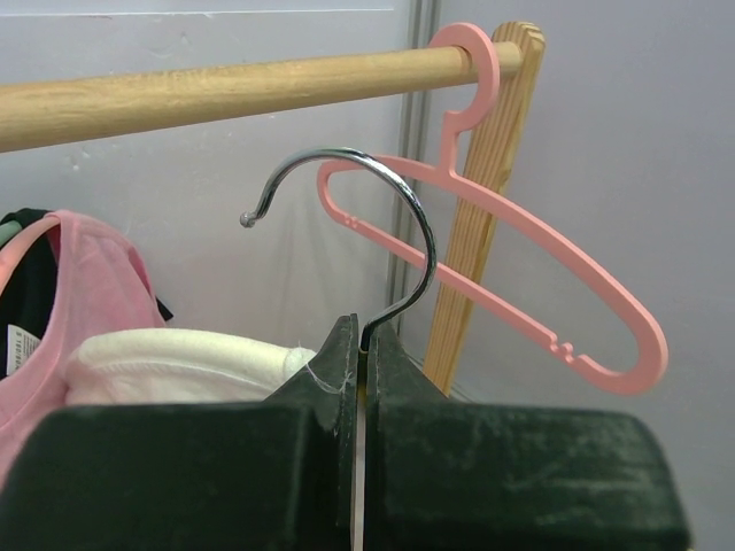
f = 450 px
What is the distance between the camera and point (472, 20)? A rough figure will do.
22 inches
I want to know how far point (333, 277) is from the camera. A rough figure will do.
29 inches
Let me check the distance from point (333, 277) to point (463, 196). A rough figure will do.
15 inches
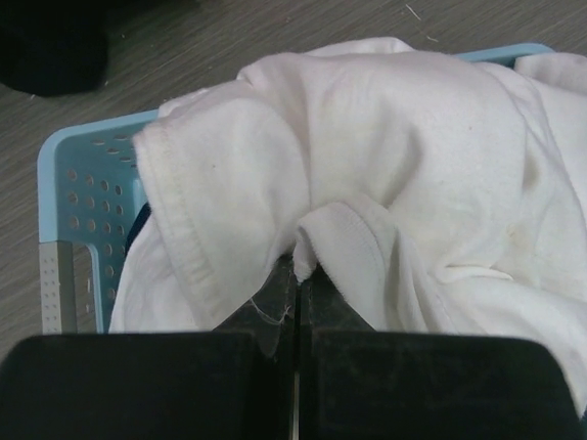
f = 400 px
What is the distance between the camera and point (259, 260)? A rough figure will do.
5 inches
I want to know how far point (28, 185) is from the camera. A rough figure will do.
13 inches
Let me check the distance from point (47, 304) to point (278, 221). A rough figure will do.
6 inches
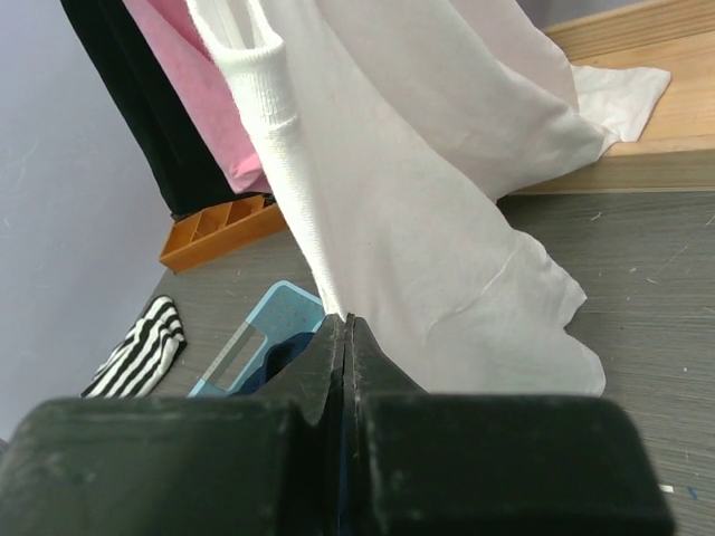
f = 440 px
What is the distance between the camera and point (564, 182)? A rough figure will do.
18 inches
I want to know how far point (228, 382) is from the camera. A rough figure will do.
21 inches
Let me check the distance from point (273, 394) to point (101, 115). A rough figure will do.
37 inches
